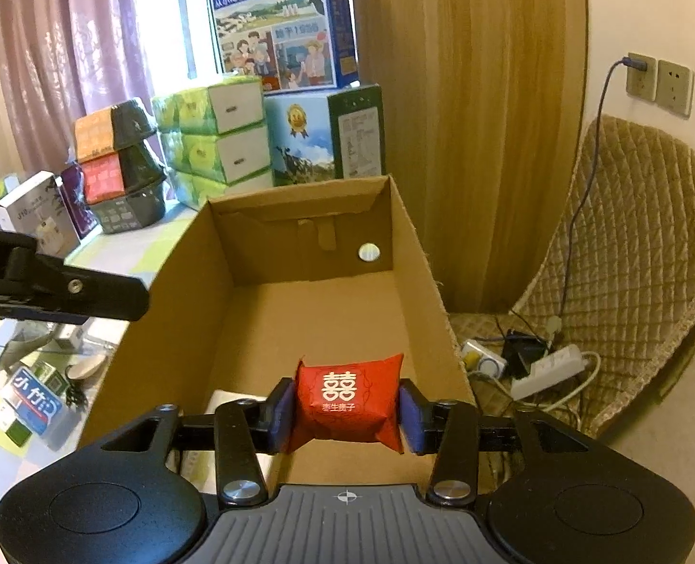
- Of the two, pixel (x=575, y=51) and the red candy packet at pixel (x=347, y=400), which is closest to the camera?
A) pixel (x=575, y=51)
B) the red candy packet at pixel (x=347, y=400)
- B)
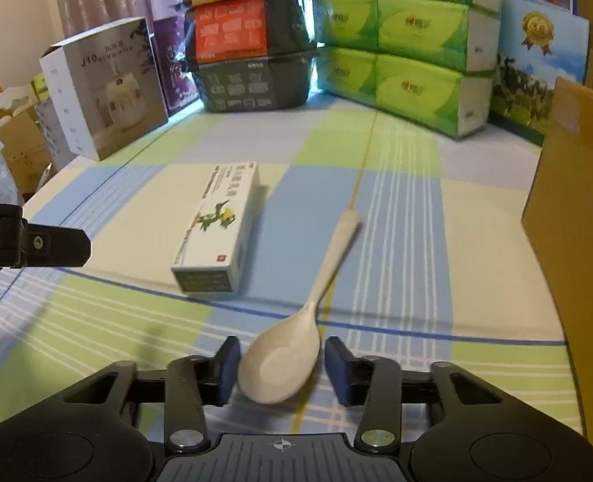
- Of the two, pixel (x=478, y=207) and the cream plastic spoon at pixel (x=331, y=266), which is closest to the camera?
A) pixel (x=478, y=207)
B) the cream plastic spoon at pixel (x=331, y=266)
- B)
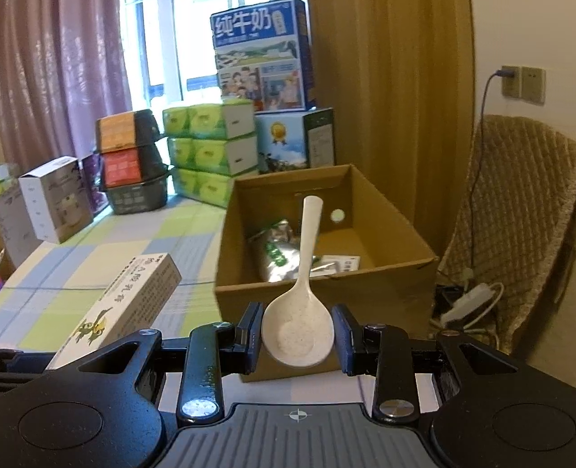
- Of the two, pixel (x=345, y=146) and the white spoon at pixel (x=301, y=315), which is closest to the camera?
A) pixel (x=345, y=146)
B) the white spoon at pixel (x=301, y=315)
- B)
